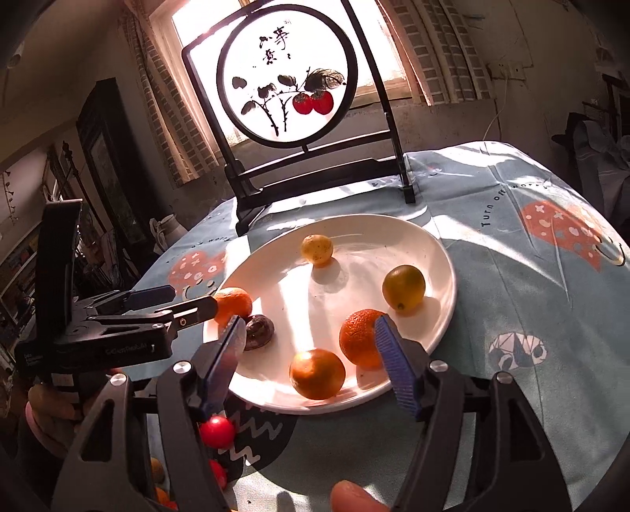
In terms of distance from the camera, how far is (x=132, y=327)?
0.358 ft

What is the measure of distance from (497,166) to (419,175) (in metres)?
0.17

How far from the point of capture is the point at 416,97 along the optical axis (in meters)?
0.70

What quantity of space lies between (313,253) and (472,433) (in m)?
0.24

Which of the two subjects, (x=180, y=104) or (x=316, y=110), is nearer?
(x=316, y=110)

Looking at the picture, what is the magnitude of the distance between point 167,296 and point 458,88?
972mm

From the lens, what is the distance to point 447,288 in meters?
0.18

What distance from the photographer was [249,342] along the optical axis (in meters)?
0.21

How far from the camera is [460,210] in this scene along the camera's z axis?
11.21 inches

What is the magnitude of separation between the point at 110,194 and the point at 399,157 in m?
1.90

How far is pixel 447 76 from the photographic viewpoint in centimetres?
54.8

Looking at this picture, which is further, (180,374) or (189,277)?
(189,277)

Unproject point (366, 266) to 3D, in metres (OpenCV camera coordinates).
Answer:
(0.062, 0.011, 0.269)

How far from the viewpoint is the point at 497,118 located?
25.70 inches

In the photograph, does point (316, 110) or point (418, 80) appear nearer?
point (316, 110)

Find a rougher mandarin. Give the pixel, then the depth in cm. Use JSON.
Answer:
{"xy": [360, 342], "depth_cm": 15.8}

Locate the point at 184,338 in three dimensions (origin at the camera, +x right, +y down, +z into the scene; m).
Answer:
(-0.172, 0.109, 0.281)

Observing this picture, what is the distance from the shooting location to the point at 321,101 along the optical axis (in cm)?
35.6
